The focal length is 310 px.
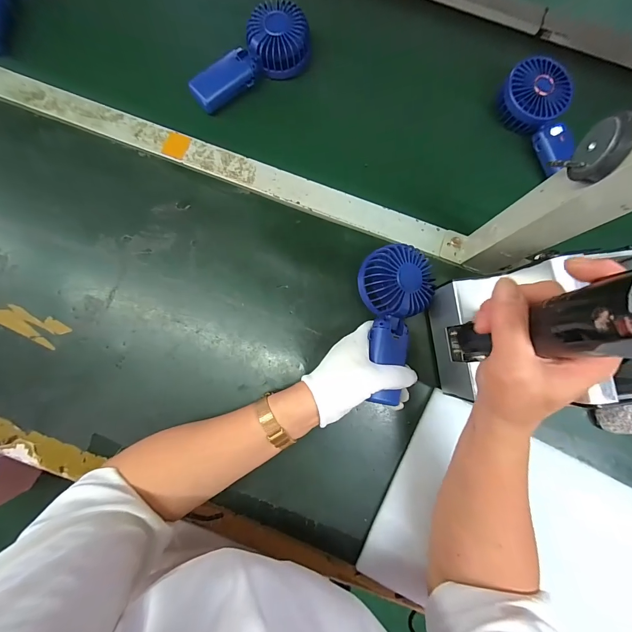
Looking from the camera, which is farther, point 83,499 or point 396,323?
point 396,323

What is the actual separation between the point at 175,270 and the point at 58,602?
306 mm

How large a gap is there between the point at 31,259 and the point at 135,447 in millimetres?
274

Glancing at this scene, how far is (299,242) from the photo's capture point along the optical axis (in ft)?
1.326

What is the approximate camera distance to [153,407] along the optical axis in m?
0.387

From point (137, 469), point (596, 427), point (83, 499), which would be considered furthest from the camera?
point (596, 427)

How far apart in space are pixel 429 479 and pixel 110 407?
0.379 metres

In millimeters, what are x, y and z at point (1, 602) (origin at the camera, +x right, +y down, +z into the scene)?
(-173, 157, 174)

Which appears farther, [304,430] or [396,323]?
[396,323]

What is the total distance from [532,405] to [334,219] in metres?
0.297

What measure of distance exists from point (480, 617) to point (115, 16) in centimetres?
91.1

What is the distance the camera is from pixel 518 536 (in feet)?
0.904

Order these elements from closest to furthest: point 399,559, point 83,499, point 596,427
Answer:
point 83,499 < point 399,559 < point 596,427

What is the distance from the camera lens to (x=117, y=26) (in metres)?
0.514

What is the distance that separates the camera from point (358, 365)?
32.3cm

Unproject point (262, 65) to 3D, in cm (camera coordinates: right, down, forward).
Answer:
(-7.3, -33.9, 41.3)

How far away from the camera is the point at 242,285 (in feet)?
1.292

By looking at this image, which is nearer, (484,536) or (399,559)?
(484,536)

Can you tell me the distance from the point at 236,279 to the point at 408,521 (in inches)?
13.47

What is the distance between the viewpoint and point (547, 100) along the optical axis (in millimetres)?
411

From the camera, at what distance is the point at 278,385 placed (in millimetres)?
383

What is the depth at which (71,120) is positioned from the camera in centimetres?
40.2

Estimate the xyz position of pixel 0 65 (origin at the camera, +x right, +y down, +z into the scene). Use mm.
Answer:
(-420, -332, 402)
